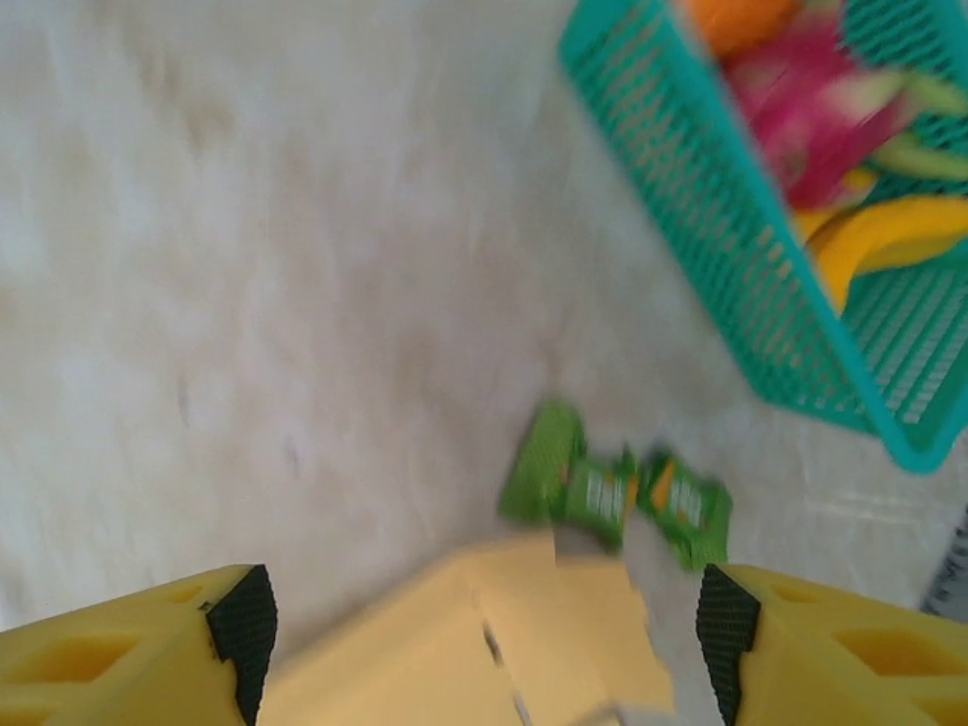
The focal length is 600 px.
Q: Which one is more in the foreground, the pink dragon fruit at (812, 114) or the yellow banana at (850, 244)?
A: The pink dragon fruit.
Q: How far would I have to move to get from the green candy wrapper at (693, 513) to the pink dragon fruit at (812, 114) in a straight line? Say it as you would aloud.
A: Twenty-three centimetres.
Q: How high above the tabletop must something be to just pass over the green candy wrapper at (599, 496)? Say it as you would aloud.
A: Two centimetres.
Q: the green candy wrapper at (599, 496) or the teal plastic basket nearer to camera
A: The green candy wrapper.
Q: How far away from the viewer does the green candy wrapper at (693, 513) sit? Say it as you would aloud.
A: Thirty-six centimetres.
